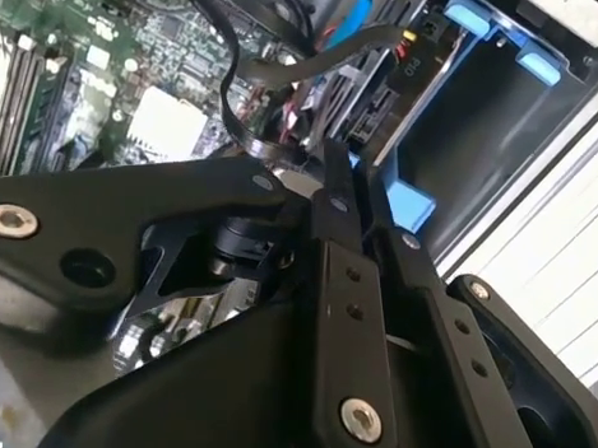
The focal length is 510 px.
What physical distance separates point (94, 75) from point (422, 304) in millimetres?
322

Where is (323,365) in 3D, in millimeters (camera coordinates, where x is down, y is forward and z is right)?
(20, 71, 3)

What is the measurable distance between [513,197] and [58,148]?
325 millimetres

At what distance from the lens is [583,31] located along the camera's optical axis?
154 mm

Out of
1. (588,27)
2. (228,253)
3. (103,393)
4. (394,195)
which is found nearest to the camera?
(103,393)

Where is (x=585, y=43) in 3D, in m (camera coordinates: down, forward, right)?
(-0.062, 0.165, 0.099)

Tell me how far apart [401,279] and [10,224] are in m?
0.073

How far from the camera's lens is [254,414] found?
0.070m

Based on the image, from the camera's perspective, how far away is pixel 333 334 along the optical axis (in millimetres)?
78

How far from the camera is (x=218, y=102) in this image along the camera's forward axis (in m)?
0.345

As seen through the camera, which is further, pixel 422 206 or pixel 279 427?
pixel 422 206

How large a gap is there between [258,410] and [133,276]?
0.026m

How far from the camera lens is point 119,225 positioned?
0.267 feet

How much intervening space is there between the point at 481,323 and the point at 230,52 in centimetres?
26.4

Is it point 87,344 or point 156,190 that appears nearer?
point 87,344

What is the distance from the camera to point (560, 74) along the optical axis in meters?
0.170

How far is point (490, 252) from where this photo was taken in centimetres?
40.8

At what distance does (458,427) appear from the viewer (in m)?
0.075

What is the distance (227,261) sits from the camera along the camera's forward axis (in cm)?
10.9

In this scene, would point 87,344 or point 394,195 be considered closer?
point 87,344

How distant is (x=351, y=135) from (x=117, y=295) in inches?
5.83

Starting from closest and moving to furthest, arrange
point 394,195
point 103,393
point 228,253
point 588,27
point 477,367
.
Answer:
point 103,393 < point 477,367 < point 228,253 < point 588,27 < point 394,195

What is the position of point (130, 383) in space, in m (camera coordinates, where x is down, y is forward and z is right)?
(0.020, 0.066, -0.021)
